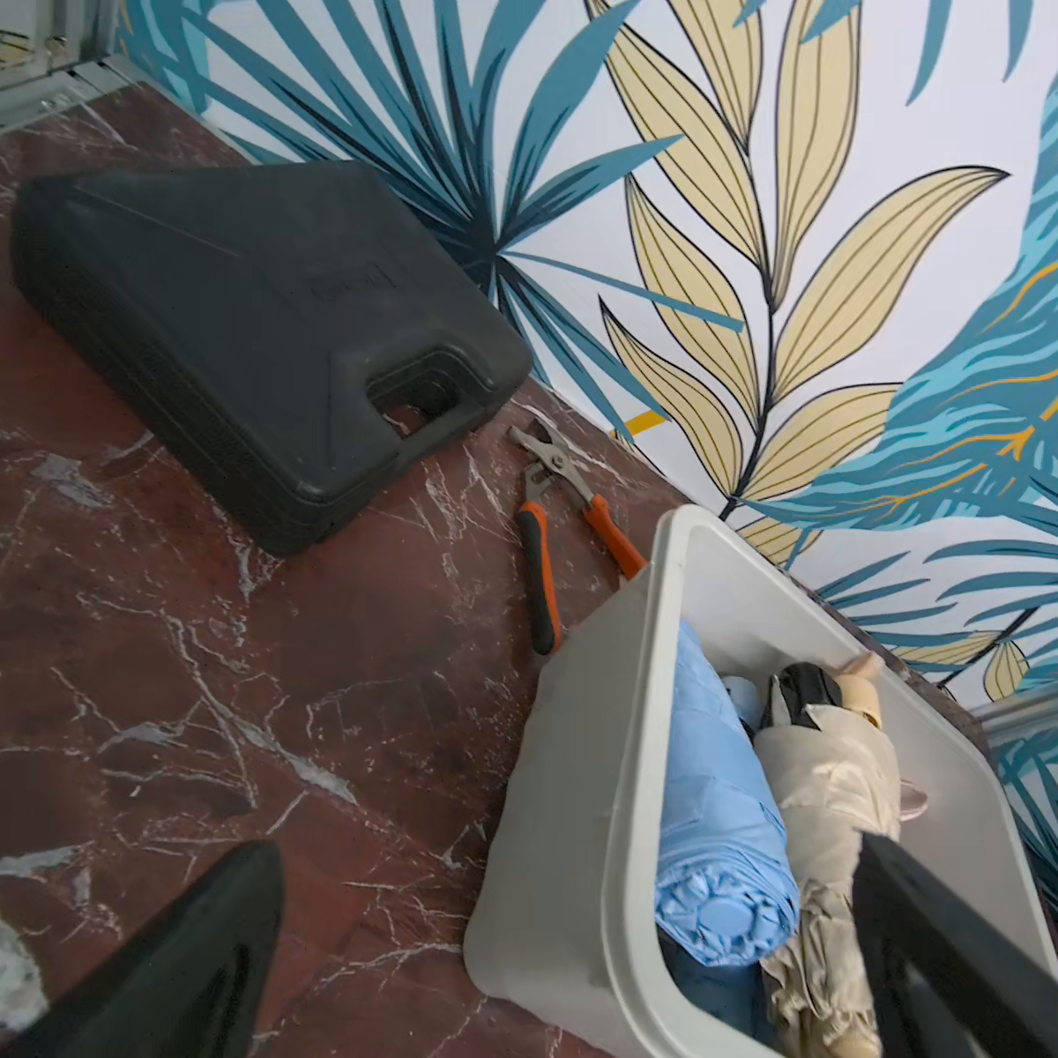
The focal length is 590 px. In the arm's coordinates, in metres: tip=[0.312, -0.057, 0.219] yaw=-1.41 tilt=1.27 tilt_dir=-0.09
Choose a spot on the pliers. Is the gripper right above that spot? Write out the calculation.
Pliers: at (554, 460)
Where the gripper would land: (201, 981)
Gap right in the image ~ 0.139 m
Gap up in the image ~ 0.327 m
Image right, in the arm's axes = (cos(yaw), sin(yaw)) = (cos(-1.41), sin(-1.41)) = (0.160, -0.987)
Image up, in the arm's axes = (-sin(yaw), cos(yaw)) = (0.987, 0.160)
Move = gap right * image right + gap up * image up = 0.139 * (0.160, -0.987) + 0.327 * (0.987, 0.160) = (0.345, -0.085) m
Target = tip + move = (0.312, -0.057) + (0.345, -0.085) = (0.657, -0.142) m
Length of the move = sqrt(0.345**2 + (-0.085)**2) = 0.355 m
Lined up (within 0.02 m)? 0.355 >= 0.02, so no
